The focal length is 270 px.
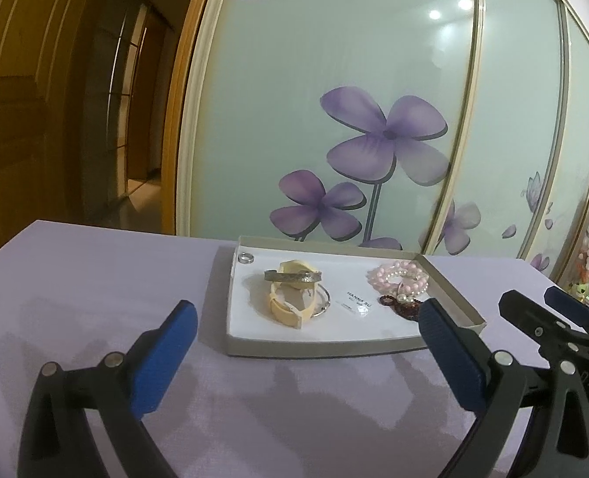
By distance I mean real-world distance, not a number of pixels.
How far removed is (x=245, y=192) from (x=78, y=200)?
1.529m

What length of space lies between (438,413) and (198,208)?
0.702m

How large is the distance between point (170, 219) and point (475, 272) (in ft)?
2.447

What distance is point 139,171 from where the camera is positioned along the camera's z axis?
283.4 centimetres

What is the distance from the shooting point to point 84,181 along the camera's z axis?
145.2 centimetres

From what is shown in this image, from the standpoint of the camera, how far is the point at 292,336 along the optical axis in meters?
0.250

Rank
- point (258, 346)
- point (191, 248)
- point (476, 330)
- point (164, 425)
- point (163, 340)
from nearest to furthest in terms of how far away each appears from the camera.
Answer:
point (163, 340) < point (164, 425) < point (258, 346) < point (476, 330) < point (191, 248)

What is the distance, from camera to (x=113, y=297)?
0.788ft

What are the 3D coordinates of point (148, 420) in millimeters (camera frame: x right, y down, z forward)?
(-106, 130, 138)

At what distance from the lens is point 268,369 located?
0.209 meters

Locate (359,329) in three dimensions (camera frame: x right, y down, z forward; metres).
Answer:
(0.068, 0.097, 0.271)

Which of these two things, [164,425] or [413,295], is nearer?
[164,425]

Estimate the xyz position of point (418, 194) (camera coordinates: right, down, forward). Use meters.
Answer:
(0.396, -0.142, 0.791)

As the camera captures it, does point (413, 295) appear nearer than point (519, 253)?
Yes

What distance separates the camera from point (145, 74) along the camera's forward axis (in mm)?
2281

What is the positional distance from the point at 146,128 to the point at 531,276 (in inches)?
144.01

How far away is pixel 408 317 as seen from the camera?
0.966ft

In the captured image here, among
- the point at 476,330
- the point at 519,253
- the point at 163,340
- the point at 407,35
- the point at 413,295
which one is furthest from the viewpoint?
the point at 519,253

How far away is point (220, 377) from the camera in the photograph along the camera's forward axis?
19.2cm

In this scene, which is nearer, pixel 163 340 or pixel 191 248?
pixel 163 340

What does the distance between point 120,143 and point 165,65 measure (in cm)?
144.5

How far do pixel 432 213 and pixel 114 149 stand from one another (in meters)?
2.474

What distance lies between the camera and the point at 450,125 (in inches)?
27.50
